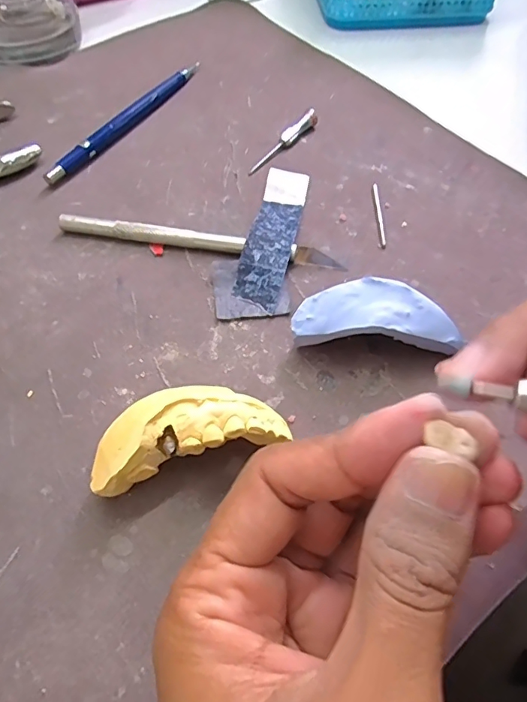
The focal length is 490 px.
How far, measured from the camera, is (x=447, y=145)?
28.4 centimetres

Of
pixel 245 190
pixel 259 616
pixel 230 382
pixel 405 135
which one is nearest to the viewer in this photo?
pixel 259 616

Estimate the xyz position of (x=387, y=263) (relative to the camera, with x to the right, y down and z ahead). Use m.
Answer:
(0.059, -0.042, 0.234)

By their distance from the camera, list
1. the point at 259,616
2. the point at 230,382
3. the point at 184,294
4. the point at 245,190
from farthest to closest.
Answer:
the point at 245,190 > the point at 184,294 > the point at 230,382 > the point at 259,616

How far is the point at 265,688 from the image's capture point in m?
0.099

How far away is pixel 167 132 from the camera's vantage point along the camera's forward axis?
28.9 centimetres

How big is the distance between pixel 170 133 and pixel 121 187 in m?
0.053

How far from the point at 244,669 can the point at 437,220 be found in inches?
8.64

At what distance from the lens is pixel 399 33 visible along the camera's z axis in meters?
0.362

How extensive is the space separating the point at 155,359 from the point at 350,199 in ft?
0.444

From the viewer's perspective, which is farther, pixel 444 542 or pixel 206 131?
pixel 206 131

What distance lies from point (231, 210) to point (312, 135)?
0.079 m

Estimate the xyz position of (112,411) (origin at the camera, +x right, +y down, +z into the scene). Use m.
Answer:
(-0.058, 0.023, 0.189)

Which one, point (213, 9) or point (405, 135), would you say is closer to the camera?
point (405, 135)

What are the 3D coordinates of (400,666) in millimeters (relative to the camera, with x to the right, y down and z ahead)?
(24, 56, 87)

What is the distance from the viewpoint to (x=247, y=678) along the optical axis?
101mm

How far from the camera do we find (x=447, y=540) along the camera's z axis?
98mm

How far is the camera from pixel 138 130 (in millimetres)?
292

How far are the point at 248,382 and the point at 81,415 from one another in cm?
6.6

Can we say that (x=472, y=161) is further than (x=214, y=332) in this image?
Yes

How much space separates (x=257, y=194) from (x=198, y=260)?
0.180ft

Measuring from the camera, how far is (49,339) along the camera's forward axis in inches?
8.16

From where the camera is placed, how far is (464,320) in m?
0.217
